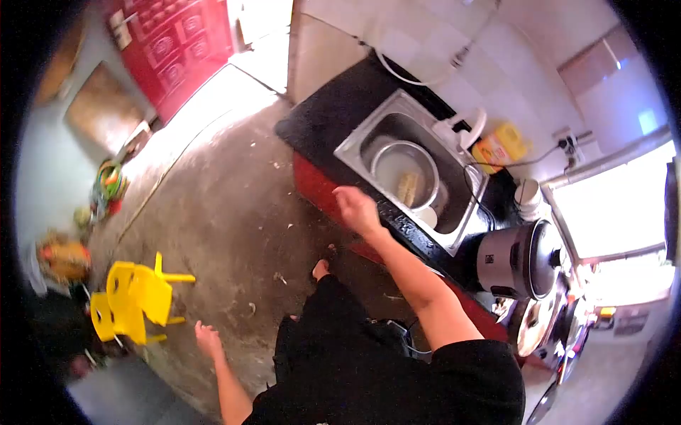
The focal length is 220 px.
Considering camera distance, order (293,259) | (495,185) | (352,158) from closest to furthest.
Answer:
(352,158)
(495,185)
(293,259)

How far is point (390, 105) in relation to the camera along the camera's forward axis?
0.709 metres

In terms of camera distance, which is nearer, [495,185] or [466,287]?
[466,287]

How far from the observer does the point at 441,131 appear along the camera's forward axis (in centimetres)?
70.2

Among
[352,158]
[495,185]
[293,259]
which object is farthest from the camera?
[293,259]

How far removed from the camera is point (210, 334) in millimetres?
441

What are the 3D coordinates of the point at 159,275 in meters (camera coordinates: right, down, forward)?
(-1.020, 0.351, 0.797)

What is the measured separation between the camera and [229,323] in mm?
1039

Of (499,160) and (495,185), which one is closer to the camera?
(499,160)

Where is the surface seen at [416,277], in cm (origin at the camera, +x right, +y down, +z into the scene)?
(13.1, 12.9, 39.2)

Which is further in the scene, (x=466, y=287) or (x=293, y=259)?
(x=293, y=259)

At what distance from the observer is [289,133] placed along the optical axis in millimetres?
626

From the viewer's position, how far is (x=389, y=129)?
33.69 inches

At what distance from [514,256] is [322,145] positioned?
669 millimetres

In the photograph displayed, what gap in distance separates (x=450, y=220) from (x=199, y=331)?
3.400 ft

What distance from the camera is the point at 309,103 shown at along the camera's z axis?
0.655 metres

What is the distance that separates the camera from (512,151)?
0.621 meters

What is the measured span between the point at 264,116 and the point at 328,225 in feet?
2.812

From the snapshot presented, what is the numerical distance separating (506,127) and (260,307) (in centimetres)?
147.8

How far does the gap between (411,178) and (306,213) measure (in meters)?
0.691

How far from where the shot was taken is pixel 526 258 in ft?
1.466

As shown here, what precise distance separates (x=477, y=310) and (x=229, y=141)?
162.5cm

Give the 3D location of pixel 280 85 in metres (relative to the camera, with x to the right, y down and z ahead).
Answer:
(-0.478, -0.875, 1.284)
